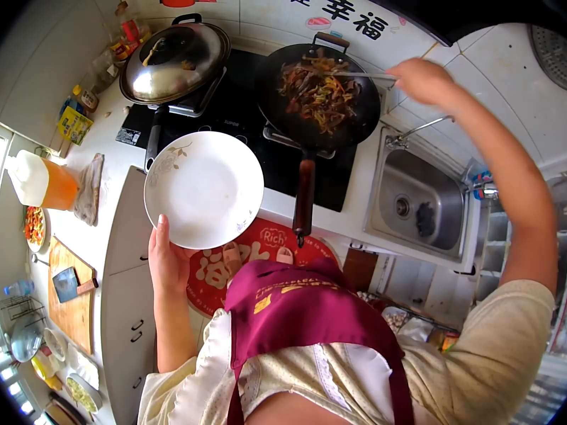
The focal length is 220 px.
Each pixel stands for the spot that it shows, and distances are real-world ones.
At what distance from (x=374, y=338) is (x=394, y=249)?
1.661 ft

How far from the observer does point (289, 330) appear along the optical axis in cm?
24.4

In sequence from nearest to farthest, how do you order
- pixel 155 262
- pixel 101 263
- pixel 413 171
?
pixel 155 262, pixel 101 263, pixel 413 171

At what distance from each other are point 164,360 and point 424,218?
1004 millimetres

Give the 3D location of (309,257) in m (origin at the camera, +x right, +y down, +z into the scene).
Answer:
(0.166, 0.288, 1.369)

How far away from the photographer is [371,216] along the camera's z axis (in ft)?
2.02

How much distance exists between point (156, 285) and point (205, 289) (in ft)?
3.60

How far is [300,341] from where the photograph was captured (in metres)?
0.24

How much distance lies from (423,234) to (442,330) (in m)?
0.44

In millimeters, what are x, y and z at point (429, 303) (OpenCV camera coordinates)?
(792, 503, 920)

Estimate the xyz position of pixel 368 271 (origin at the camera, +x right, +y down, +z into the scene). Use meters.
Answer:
(0.590, 0.412, 1.410)

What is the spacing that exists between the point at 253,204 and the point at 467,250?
0.86 meters

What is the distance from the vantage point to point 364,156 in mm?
627

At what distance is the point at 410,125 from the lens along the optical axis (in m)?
0.61

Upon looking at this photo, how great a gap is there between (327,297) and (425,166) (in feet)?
2.49

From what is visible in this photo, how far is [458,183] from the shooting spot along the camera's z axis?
68.4cm

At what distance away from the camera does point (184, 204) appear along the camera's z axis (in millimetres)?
347

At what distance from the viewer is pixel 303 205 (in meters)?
0.40

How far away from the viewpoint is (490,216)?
0.62 meters

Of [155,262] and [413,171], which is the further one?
[413,171]

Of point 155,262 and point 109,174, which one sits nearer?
point 155,262

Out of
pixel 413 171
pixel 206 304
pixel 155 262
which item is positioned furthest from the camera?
pixel 206 304

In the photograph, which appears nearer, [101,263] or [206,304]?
[101,263]
